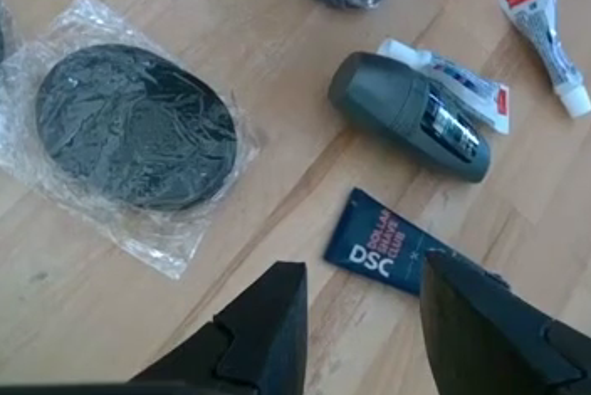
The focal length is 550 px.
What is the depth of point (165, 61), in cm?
28.2
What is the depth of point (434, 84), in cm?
31.5
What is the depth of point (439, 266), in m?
0.10
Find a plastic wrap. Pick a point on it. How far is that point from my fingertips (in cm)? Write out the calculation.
Where the fingertips would meet: at (360, 270), depth ≈ 11.0 cm
Plastic wrap: at (91, 118), depth ≈ 26.1 cm
Ahead = object depth - fingertip depth = 26.1 - 11.0 = 15.1 cm
Right of the fingertips ≈ -11.5 cm
Down from the fingertips ≈ -4.7 cm
Distance = √(ahead² + right² + down²) = √(15.1² + (-11.5)² + (-4.7)²) = 19.6 cm
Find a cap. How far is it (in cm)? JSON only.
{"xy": [576, 96], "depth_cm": 37.9}
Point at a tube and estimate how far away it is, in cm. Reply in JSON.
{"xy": [531, 4], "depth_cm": 37.9}
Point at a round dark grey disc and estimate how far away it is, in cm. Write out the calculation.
Position in the image: (135, 126)
Edges: (43, 81), (229, 174)
Size in the image = √((229 - 43)² + (174 - 81)²) = 208 px
Real size ≈ 9.9 cm
Depth = focal length · real size / size in the image = 550 · 9.9 / 208 = 26.2 cm
